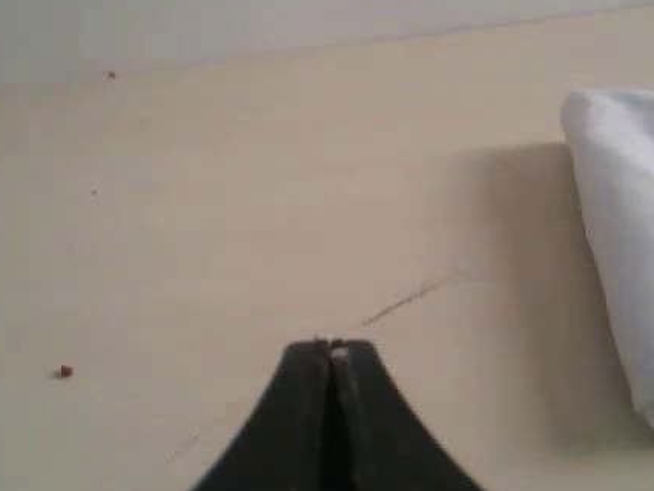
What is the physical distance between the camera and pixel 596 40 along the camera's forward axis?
1.958 feet

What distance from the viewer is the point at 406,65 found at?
2.007 ft

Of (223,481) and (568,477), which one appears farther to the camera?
(568,477)

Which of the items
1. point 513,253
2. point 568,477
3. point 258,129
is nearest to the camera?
point 568,477

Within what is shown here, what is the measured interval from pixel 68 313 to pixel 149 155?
16.7 cm

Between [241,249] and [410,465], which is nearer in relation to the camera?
[410,465]

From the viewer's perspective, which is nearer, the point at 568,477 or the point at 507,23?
the point at 568,477

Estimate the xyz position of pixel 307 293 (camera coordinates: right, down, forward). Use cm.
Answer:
(-1.0, 2.6, 40.4)

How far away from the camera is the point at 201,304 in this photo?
16.12 inches

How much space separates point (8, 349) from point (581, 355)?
287 millimetres

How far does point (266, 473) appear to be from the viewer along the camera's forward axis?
3.18 inches

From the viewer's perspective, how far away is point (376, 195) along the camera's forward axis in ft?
1.54

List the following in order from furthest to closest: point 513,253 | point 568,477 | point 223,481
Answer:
point 513,253, point 568,477, point 223,481

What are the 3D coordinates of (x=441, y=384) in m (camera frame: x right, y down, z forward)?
(0.051, 0.062, 0.342)

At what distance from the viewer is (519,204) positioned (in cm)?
43.9

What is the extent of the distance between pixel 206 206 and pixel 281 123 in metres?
0.11

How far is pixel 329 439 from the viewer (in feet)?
0.32

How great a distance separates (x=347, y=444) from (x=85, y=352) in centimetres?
33.1

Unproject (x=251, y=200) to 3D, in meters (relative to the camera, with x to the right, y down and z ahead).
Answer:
(-0.049, -0.029, 0.484)

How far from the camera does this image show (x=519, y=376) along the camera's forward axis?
1.116ft

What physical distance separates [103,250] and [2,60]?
0.31 metres

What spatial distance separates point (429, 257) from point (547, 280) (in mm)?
63

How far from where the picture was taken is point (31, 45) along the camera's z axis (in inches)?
25.97
